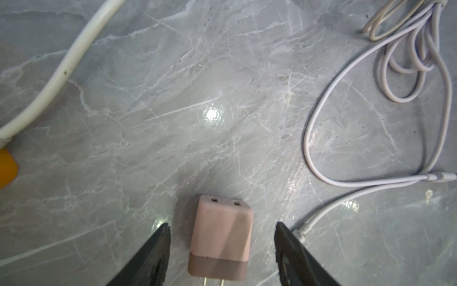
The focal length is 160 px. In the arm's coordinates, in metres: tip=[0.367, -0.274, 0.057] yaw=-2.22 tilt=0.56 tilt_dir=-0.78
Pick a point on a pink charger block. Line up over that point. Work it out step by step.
Pink charger block: at (221, 238)
Going straight down, the gripper lands at: (222, 221)
Gap right in the image: about -0.001 m
Gap up in the image: about -0.011 m
Image right, in the arm's axes = (cos(yaw), sin(yaw)) = (cos(-2.22), sin(-2.22)) = (-0.605, -0.797)
Image up, in the arm's axes = (-sin(yaw), cos(yaw)) = (0.797, -0.605)
Move = gap right * image right + gap up * image up = -0.001 * (-0.605, -0.797) + (-0.011) * (0.797, -0.605) = (-0.008, 0.007) m
Goal = tip + move = (0.367, -0.274) + (-0.008, 0.007) = (0.359, -0.267) m
Length of the move = sqrt((-0.008)^2 + 0.007^2) = 0.011 m
Already lined up (within 0.02 m)? 0.011 < 0.02, so yes
